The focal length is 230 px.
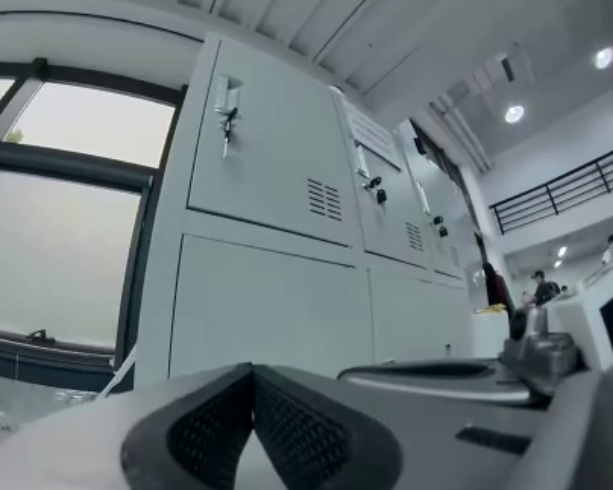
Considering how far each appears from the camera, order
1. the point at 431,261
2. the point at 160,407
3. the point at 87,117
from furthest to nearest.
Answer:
the point at 87,117 > the point at 431,261 > the point at 160,407

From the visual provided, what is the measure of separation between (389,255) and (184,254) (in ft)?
1.205

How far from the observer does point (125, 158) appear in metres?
0.840

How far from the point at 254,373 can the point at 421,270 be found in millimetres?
503

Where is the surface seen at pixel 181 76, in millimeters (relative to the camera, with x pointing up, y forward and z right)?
(1002, 1023, -670)

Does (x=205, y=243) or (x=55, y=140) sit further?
(x=55, y=140)

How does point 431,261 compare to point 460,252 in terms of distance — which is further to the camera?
point 460,252

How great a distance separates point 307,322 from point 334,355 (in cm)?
6.4

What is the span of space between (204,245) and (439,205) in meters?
0.789

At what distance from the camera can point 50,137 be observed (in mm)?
614

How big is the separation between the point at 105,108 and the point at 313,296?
1451 millimetres

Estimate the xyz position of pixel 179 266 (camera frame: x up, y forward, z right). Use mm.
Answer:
(-21, 200, -123)

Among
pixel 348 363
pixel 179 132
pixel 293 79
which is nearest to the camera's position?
pixel 179 132

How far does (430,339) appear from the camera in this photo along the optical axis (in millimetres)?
472

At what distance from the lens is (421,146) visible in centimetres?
245.8

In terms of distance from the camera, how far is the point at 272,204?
299 mm

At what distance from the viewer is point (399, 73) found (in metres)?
1.412

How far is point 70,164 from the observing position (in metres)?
0.606

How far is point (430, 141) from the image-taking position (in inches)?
189.71

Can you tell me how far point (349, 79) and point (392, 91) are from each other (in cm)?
32.2

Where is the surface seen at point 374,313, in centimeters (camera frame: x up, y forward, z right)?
(-10.8, 36.6, 11.1)

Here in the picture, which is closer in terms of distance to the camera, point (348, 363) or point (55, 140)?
point (348, 363)

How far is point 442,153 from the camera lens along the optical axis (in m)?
5.180
